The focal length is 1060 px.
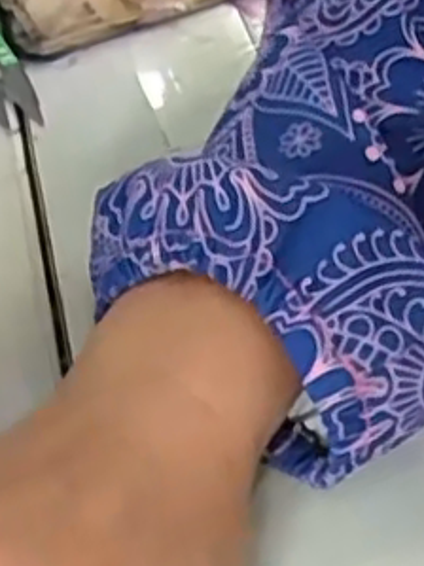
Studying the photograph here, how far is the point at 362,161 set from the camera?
0.282 meters

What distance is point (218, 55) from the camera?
405 mm

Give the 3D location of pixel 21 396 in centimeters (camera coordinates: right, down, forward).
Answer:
(-5.5, 3.3, 31.2)

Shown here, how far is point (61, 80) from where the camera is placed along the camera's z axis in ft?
1.316

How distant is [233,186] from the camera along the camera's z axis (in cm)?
26.2

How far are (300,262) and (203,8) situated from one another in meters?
0.197

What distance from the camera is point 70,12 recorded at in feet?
1.341

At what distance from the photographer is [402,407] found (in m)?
0.265

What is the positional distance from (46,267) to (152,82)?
0.317 ft

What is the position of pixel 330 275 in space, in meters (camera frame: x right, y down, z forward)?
(0.028, -0.002, 0.256)

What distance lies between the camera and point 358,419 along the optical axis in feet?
0.850

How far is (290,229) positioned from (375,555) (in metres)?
0.085

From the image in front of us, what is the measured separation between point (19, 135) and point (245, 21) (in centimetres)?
11.1

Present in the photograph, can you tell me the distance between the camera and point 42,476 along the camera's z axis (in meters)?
0.225

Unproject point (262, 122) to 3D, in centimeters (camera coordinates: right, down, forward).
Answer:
(1.4, -4.6, 29.7)

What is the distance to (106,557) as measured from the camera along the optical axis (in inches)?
8.20

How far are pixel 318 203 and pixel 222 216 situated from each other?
0.95 inches

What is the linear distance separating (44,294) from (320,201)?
11.0cm
